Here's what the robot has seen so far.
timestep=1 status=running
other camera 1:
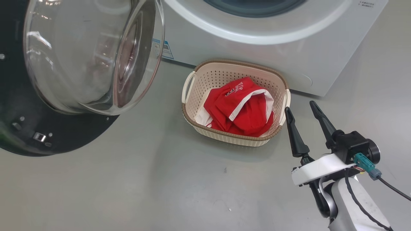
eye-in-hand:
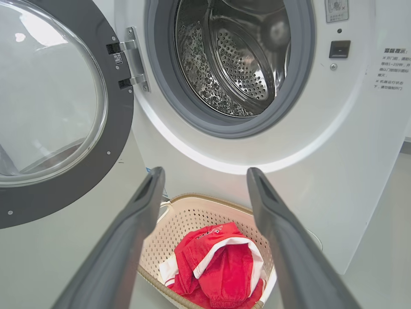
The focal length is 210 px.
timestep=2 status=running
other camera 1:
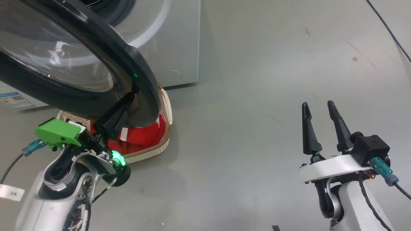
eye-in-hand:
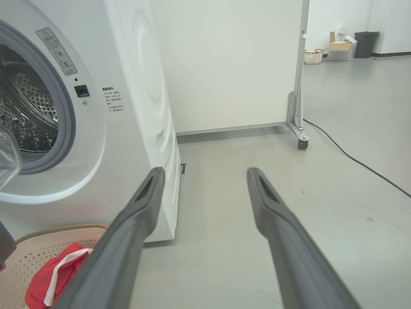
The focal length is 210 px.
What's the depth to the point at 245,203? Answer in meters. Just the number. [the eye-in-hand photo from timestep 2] 0.720
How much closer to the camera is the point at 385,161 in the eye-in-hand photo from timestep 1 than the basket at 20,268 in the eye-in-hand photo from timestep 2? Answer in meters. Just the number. 0.202
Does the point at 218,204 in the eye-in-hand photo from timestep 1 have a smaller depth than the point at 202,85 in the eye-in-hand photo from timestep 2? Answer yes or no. yes
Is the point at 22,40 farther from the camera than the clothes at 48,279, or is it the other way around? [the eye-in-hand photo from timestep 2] clothes at 48,279
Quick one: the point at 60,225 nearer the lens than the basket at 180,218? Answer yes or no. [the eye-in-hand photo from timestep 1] no
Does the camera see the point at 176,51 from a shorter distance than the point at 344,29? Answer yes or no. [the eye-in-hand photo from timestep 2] yes
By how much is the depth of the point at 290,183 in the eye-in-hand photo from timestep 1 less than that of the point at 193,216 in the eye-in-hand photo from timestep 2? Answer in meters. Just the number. 0.301
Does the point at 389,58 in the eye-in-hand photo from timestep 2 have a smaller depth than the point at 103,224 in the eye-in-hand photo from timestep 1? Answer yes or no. no
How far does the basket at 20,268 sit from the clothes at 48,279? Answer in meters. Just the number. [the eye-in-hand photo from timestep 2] 0.143
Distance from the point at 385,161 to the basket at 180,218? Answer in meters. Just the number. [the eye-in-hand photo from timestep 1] 0.435
